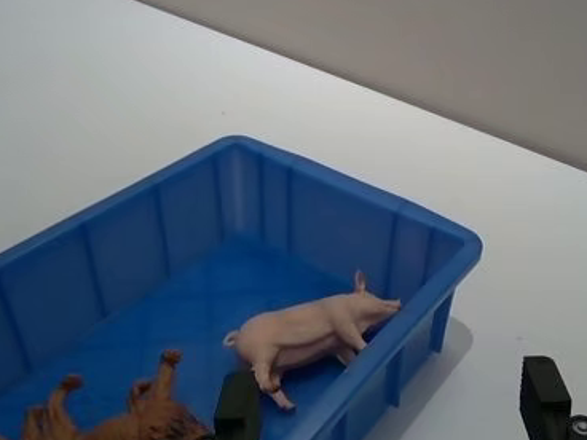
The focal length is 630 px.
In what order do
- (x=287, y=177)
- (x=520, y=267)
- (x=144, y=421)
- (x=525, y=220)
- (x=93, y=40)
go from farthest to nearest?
1. (x=93, y=40)
2. (x=525, y=220)
3. (x=520, y=267)
4. (x=287, y=177)
5. (x=144, y=421)

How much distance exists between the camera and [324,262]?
39.4 centimetres

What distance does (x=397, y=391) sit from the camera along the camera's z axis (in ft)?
1.00

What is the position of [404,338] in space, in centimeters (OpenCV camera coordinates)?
(4.9, 5.2, 27.0)

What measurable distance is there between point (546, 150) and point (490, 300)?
21.9 centimetres

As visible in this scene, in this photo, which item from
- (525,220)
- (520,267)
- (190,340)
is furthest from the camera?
(525,220)

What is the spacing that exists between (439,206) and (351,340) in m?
0.17

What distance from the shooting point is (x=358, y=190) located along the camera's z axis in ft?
1.16

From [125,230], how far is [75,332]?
5.9 centimetres

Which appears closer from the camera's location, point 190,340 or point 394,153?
point 190,340

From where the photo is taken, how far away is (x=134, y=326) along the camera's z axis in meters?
0.36

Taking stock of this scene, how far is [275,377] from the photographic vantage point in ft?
1.06

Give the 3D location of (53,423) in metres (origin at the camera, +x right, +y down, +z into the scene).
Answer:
(-0.104, 0.090, 0.289)

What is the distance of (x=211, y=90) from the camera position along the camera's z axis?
0.62m

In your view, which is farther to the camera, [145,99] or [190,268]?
[145,99]

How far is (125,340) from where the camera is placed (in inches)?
13.88

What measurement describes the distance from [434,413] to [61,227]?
0.21 metres

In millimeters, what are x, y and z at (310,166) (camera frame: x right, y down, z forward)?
(11, -31, 373)

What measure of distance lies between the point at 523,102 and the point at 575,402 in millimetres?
299

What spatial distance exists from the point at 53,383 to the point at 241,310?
0.10 m

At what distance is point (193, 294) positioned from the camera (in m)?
0.38

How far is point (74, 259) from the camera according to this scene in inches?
13.02

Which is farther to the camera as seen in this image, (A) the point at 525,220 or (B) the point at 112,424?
(A) the point at 525,220
